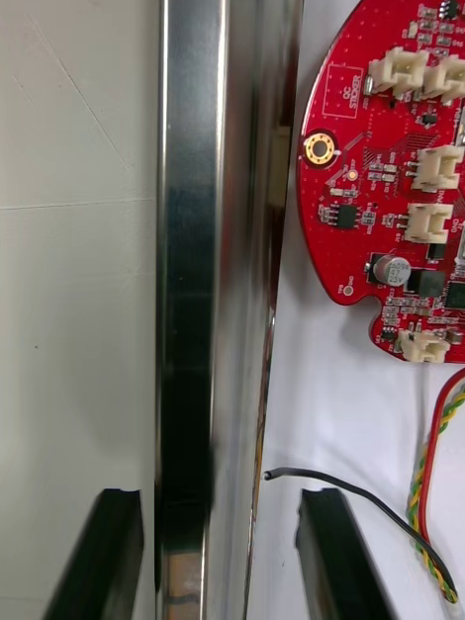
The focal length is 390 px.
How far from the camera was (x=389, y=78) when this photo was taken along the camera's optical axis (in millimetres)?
73

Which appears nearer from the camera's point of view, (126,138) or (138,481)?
(126,138)

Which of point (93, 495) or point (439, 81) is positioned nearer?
point (439, 81)

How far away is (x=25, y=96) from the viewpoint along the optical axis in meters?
0.09

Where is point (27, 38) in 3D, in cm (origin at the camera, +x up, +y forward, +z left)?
(6.1, 8.6, 4.6)

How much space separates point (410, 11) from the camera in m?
0.08

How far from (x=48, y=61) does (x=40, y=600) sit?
6.29 inches

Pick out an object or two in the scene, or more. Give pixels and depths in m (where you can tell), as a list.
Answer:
- board [390,184]: 0.083 m
- black cable [394,515]

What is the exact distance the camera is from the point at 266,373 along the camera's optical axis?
107mm

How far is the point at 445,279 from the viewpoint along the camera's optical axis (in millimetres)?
90

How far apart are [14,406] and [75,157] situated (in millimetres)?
71

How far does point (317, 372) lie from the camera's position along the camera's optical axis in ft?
0.35

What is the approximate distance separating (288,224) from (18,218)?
2.67 inches

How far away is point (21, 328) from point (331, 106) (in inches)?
3.65

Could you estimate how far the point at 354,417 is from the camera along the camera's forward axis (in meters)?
0.11

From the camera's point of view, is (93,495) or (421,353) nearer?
(421,353)

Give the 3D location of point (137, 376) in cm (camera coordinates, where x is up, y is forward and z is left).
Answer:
(-1.8, 10.7, 2.6)

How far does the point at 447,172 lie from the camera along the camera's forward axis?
3.10 inches
